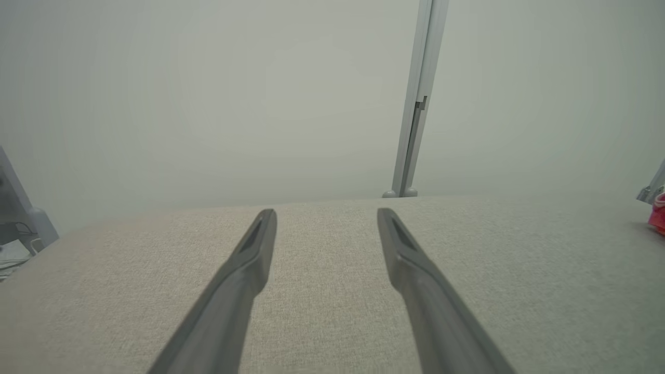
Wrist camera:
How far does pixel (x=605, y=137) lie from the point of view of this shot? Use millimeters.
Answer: 780 millimeters
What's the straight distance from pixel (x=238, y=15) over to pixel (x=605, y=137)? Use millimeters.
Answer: 1131 millimeters
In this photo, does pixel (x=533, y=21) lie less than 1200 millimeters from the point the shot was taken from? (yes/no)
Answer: yes
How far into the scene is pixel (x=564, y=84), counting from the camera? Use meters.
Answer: 0.683 meters
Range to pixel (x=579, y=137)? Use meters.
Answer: 0.768 meters
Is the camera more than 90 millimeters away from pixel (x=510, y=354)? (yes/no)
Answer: yes
